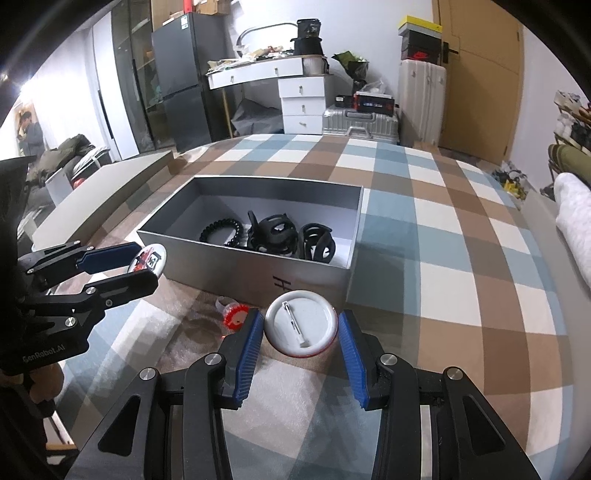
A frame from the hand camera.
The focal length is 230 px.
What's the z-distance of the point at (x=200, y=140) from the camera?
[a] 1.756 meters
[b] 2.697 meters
[a] 1.756 meters
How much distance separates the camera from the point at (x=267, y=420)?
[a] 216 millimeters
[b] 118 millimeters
[b] 118 millimeters
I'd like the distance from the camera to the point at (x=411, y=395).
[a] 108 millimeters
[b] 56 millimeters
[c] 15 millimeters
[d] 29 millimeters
[b] 56 millimeters
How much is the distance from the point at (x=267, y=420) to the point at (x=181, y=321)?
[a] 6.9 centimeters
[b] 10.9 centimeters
[b] 10.9 centimeters
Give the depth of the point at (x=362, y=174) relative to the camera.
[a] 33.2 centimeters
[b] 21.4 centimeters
[a] 33.2 centimeters
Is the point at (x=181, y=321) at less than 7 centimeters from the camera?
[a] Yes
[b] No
[b] No
